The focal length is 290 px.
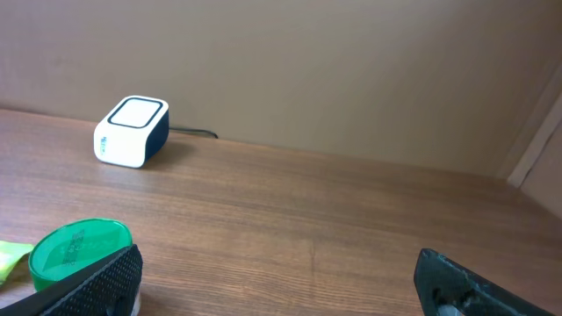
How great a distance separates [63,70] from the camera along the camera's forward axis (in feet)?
1.903

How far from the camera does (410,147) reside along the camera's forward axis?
63.1 cm

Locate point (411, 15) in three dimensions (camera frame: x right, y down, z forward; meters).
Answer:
(0.242, -0.258, 0.514)

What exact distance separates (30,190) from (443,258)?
0.493m

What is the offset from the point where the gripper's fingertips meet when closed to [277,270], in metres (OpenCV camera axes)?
(0.000, 0.095, 0.229)

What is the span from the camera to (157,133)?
50.1 centimetres

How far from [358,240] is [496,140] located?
1.497 feet

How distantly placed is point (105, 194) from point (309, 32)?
0.437 meters

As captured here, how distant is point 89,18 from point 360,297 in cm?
65.0

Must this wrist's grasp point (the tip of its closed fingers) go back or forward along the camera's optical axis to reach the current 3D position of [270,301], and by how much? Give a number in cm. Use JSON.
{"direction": "forward", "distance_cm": 19.2}

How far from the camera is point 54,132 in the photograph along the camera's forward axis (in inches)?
21.41

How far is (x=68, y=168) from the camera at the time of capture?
0.446 metres

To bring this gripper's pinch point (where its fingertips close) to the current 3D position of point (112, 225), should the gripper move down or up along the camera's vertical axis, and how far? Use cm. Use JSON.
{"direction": "down", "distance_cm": 2.2}

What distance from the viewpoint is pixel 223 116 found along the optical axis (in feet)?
2.014

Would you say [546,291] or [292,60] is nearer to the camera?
[546,291]

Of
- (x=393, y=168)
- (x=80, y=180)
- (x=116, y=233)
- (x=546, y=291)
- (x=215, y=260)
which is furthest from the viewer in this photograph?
(x=393, y=168)

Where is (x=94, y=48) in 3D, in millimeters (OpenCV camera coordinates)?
(-364, -214, 558)

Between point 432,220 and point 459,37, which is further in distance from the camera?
point 459,37

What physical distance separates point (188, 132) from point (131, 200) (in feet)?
0.849

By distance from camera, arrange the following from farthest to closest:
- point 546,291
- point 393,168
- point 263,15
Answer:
point 393,168 > point 263,15 > point 546,291

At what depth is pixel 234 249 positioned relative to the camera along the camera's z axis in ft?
1.125

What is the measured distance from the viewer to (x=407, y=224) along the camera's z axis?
440 mm

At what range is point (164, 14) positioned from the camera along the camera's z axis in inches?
20.74

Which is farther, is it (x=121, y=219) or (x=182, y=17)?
(x=182, y=17)

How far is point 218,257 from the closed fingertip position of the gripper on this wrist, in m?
0.257

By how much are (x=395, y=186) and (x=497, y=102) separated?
0.930ft

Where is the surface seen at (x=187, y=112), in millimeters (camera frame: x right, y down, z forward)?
(-196, -95, 613)
